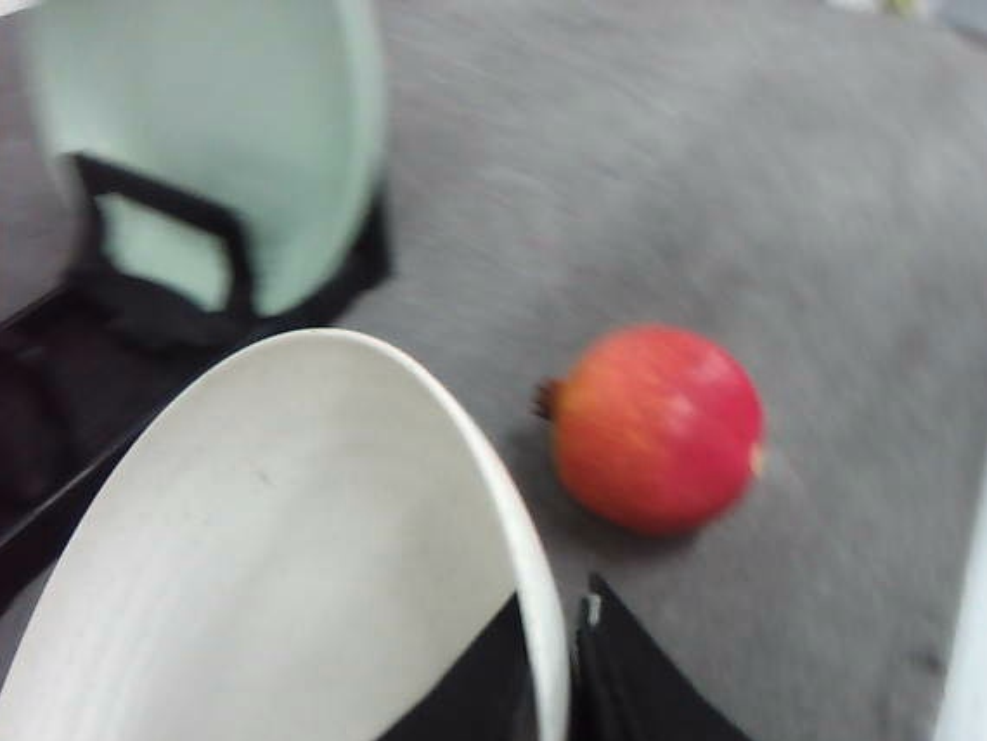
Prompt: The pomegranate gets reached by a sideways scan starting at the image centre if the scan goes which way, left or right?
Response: right

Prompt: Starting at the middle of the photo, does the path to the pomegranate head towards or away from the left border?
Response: away from

